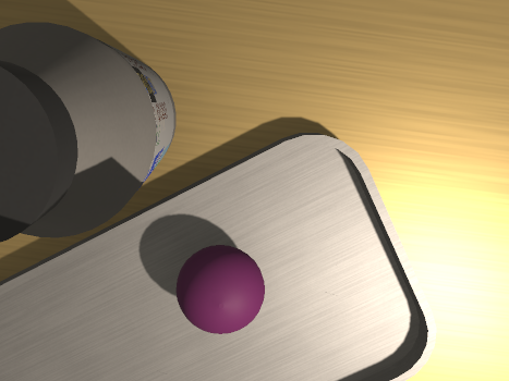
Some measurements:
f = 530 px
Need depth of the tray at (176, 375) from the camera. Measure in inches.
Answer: It's roughly 9.3 inches from the lens.
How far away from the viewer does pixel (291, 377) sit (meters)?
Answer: It's 0.240 meters away.
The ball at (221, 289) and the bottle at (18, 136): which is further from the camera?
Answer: The ball is the more distant one.
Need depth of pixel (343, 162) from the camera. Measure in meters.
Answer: Roughly 0.225 meters from the viewpoint.
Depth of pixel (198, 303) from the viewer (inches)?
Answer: Close to 7.7 inches.
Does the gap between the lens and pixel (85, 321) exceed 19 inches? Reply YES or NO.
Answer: NO
